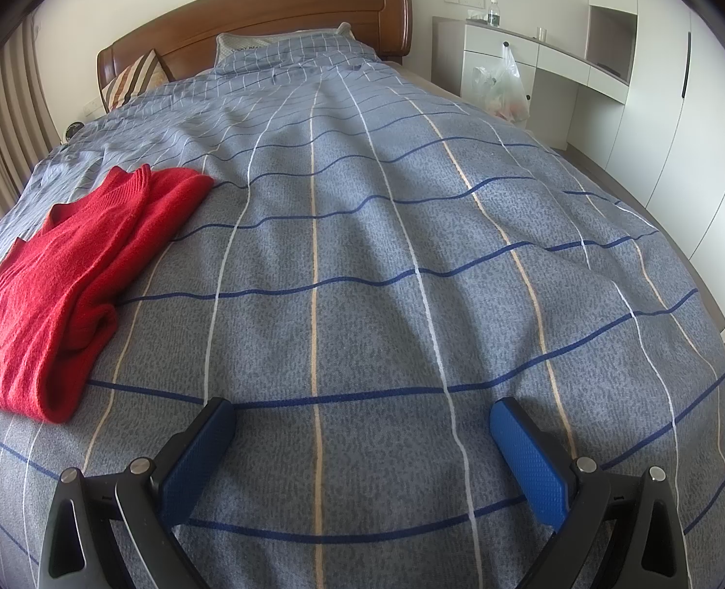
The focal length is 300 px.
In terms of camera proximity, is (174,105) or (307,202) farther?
(174,105)

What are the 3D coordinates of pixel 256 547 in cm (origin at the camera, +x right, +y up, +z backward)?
(-3.1, -7.3, -5.9)

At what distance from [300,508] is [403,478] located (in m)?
0.032

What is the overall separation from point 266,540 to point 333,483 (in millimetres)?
28

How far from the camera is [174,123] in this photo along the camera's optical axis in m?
0.438

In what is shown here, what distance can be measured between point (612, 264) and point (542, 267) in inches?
2.00

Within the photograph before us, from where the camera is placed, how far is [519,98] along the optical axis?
3.555 ft

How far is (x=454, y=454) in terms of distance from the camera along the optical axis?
3.14 inches

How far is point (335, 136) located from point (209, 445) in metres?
0.228

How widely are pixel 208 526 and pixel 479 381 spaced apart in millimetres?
104

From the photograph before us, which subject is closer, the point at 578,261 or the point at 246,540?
the point at 246,540

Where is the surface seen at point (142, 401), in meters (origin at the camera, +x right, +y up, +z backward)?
(-0.087, -0.040, -0.089)

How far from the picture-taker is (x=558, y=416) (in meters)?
0.081

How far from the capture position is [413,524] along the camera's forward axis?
0.065m

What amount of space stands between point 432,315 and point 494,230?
6.0cm

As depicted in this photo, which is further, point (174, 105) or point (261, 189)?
point (174, 105)

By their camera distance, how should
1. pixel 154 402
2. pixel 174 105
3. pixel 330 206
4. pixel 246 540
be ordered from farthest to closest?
pixel 174 105 → pixel 330 206 → pixel 154 402 → pixel 246 540

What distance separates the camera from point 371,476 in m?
0.077

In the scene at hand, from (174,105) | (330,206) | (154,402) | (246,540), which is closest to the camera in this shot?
(246,540)

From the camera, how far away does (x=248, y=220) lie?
6.52 inches

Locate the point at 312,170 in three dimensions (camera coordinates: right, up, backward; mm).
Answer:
(-35, 89, -199)

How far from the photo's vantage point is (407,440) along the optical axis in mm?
84

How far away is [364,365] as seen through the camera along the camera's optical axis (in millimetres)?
102
